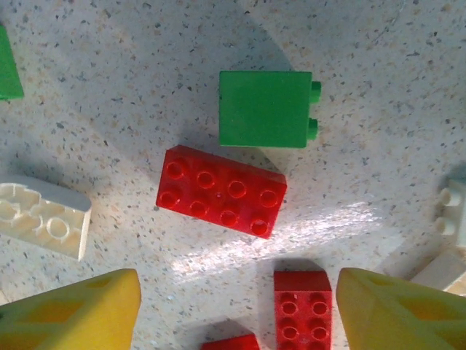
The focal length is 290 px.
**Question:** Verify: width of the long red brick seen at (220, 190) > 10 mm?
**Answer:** Yes

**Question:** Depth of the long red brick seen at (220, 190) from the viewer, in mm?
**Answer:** About 145 mm

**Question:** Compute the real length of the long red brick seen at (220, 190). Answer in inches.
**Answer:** About 2.5 in

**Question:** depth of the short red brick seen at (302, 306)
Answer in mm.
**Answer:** About 157 mm

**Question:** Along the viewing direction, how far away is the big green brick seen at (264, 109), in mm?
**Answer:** About 121 mm

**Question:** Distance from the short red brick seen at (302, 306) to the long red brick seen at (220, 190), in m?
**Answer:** About 0.080 m

